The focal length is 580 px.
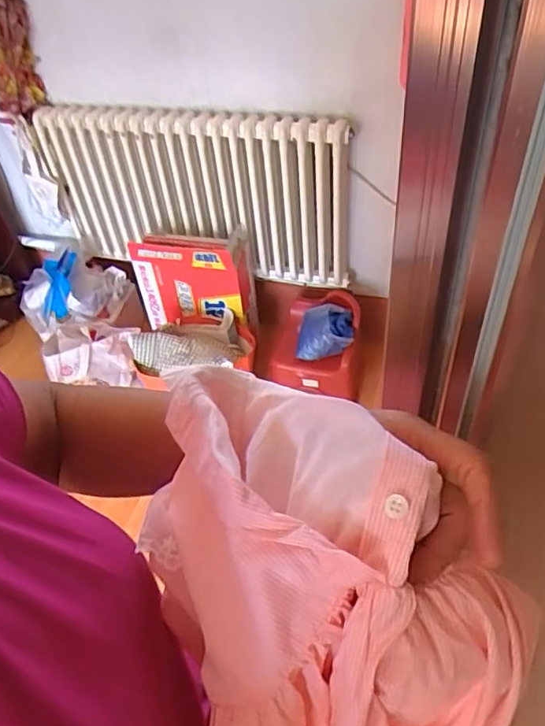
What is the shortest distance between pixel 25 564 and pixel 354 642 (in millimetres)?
153

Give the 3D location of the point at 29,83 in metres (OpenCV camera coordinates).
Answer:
(-0.698, -0.802, 1.649)

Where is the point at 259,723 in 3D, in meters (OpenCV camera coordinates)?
(-0.006, 0.176, 0.279)

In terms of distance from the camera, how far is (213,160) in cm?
165.2

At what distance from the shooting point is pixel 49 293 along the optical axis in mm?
1863

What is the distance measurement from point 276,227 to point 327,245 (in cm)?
17.1

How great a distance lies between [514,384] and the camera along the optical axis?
2.009 feet

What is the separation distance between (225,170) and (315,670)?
156.6 cm

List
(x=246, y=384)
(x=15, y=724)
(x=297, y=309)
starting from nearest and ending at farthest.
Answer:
1. (x=15, y=724)
2. (x=246, y=384)
3. (x=297, y=309)

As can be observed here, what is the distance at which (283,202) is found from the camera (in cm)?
170.1

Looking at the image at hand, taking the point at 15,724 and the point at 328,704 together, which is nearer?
the point at 15,724

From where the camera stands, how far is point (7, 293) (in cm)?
216.8

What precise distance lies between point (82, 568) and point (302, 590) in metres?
0.11

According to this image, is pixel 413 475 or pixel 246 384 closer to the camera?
pixel 413 475

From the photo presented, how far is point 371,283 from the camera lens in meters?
1.95

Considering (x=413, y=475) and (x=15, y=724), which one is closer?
(x=15, y=724)

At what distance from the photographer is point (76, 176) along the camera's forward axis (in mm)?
1792

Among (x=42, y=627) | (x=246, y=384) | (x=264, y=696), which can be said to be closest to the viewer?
(x=42, y=627)

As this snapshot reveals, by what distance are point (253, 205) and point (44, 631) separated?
1585 millimetres

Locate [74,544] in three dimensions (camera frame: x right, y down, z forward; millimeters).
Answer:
(-101, 92, 291)

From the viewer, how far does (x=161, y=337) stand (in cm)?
170.3

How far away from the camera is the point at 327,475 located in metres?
0.28

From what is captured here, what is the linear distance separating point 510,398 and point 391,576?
0.43m
